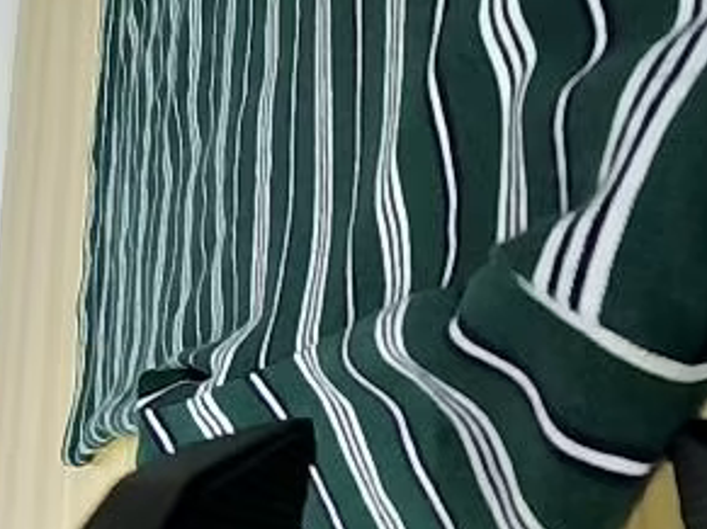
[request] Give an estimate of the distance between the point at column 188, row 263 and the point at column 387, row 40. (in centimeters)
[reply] Straight line: 15.3 centimeters.
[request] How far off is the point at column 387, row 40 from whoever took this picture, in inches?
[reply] Roughly 7.4 inches from the viewpoint.
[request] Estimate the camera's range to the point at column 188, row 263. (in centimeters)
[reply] Somewhere near 31.0 centimeters.
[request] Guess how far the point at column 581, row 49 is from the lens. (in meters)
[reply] Close to 0.125 meters.
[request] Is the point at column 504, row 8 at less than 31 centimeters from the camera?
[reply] Yes.
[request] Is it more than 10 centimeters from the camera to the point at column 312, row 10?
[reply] Yes.
